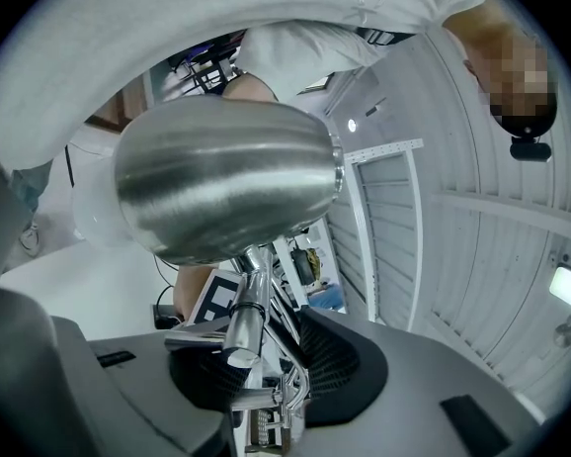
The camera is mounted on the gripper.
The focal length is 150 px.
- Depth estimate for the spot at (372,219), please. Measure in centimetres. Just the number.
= 126.6
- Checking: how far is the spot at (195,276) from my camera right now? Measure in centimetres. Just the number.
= 13.7
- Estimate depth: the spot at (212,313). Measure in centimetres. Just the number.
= 11.2
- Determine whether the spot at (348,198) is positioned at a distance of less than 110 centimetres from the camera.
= Yes.
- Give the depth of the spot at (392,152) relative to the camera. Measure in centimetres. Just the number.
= 63.6
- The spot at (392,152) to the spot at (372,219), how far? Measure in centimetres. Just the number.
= 74.2
